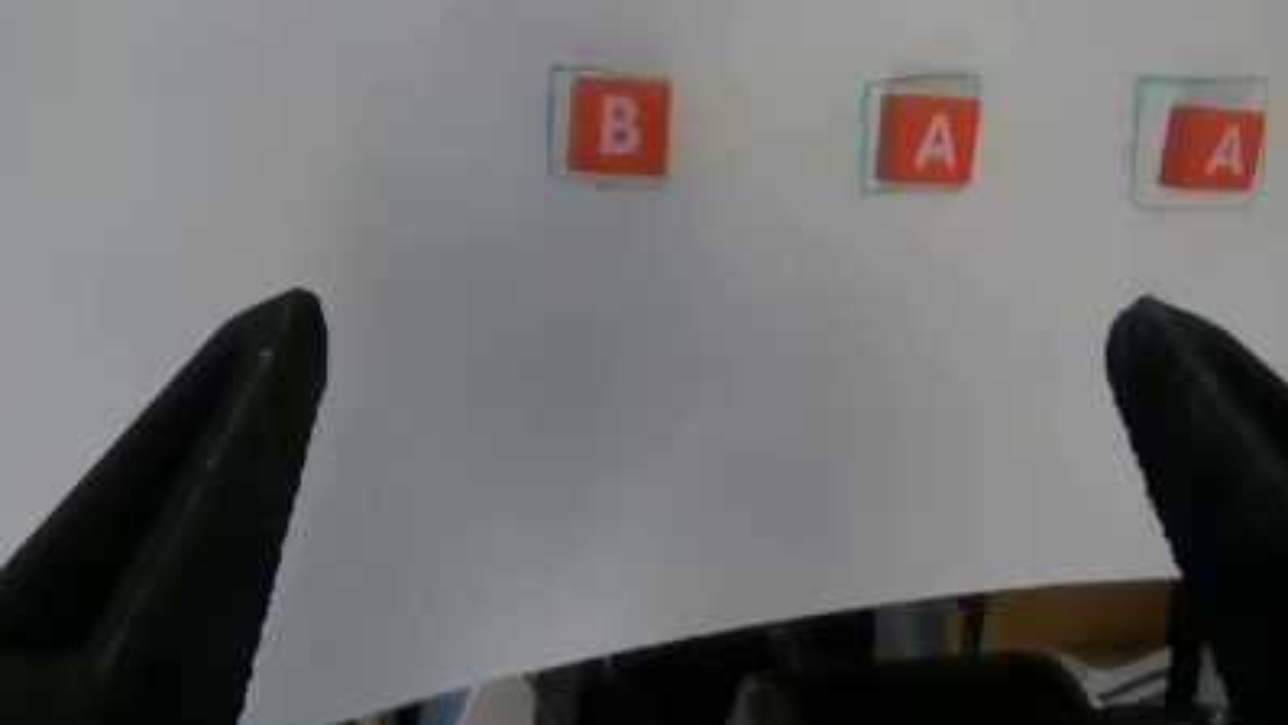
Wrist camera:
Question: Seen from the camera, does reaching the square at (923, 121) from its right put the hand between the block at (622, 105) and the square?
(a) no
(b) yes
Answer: a

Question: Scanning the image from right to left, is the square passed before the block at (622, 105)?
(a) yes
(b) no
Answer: a

